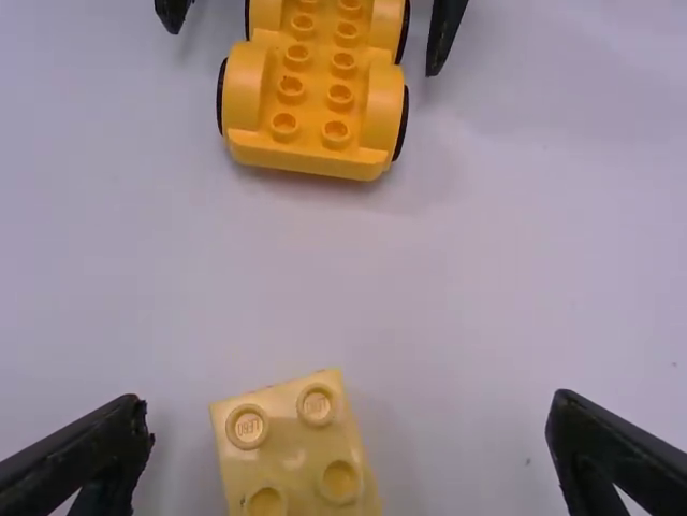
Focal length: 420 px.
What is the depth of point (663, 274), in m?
0.15
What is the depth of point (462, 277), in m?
0.14
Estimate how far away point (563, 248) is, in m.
0.15
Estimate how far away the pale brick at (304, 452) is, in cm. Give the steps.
Physical size ≈ 3.2 cm
Endpoints: (221, 469), (361, 441)
Size in the image = sqrt((361 - 221)^2 + (469 - 441)^2) = 143 px
Depth = focal length * physical size / size in the image = 420 * 3.2 / 143 = 9.4 cm
